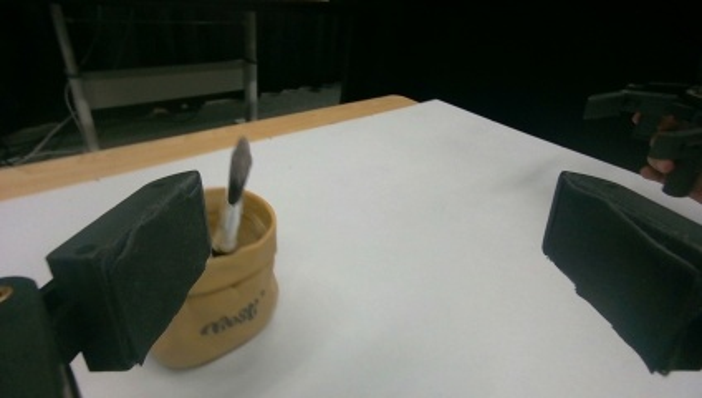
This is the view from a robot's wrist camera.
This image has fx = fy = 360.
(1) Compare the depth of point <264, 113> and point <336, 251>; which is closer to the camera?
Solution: Point <336, 251>.
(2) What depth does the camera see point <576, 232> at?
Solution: Approx. 0.08 metres.
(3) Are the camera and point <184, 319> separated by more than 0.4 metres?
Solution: Nope.
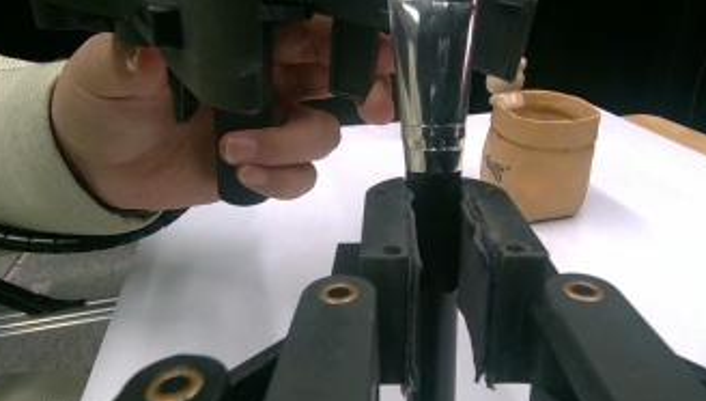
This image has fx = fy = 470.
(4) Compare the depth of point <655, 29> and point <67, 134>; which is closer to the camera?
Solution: Point <67, 134>.
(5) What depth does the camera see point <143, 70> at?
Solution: Approx. 0.16 metres.
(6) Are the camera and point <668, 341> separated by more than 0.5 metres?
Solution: Nope.
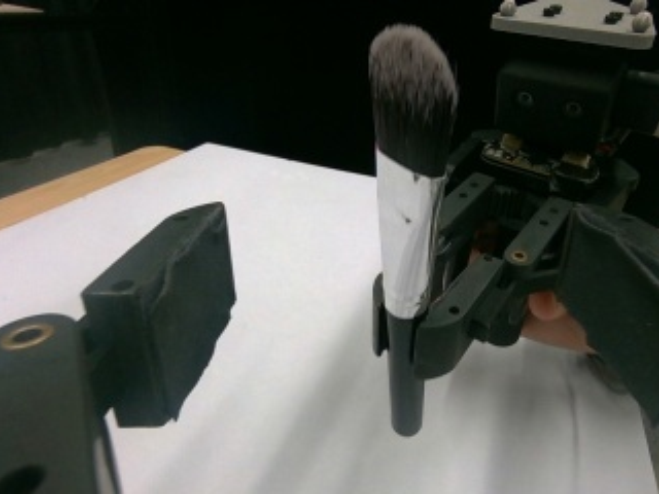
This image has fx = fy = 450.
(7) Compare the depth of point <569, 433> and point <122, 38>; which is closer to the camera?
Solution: Point <569, 433>.
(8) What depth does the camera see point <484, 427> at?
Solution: Approx. 0.24 metres.
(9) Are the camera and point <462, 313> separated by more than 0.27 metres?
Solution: Nope.
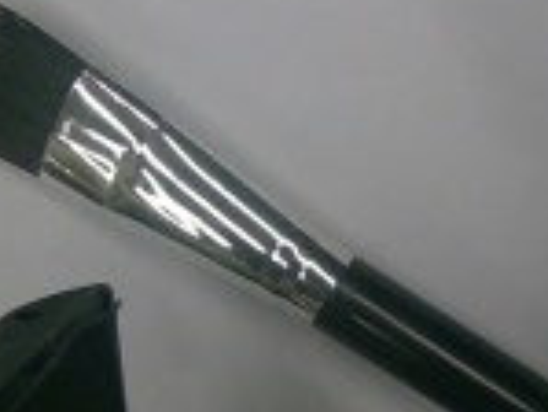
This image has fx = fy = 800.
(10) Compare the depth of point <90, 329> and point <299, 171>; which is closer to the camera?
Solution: Point <90, 329>.
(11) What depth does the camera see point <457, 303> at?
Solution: Approx. 0.12 metres.
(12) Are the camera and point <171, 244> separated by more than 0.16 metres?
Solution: Nope.
